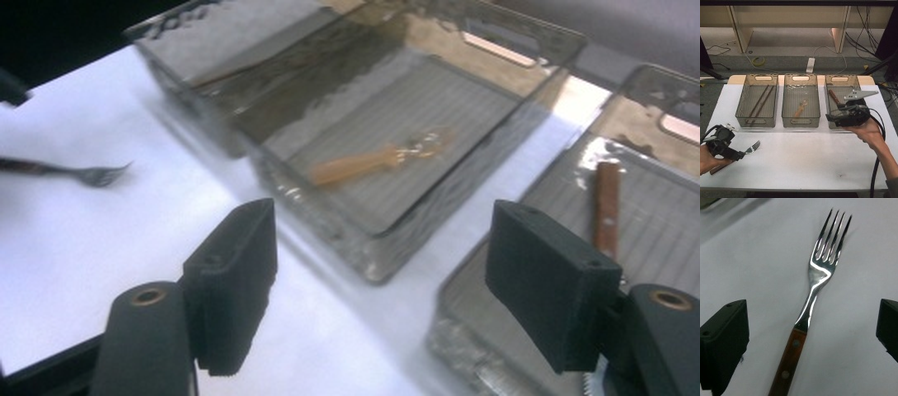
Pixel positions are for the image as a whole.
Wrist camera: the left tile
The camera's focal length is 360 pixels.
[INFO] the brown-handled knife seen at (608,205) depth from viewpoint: 27.8 cm
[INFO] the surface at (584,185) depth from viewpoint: 30.3 cm
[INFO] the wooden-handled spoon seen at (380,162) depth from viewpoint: 31.9 cm
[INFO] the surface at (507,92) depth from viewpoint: 37.2 cm
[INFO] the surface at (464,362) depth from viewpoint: 19.6 cm
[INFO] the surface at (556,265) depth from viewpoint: 7.4 cm
